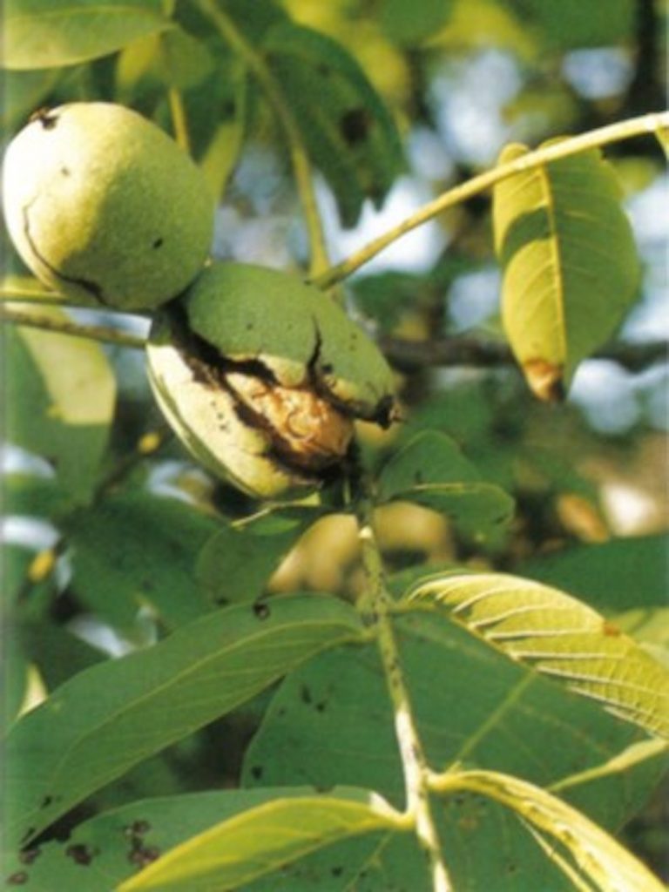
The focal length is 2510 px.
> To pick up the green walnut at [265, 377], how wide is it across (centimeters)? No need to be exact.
Approximately 4 centimeters.
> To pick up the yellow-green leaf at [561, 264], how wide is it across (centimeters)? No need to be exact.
Approximately 3 centimeters.
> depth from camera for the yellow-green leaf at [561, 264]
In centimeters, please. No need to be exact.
61 centimeters from the camera.
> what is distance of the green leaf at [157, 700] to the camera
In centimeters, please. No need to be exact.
Depth: 50 centimeters.
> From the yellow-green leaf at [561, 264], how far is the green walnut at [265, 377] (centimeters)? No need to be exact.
The distance is about 11 centimeters.
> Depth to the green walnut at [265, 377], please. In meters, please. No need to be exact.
Looks like 0.53 meters.
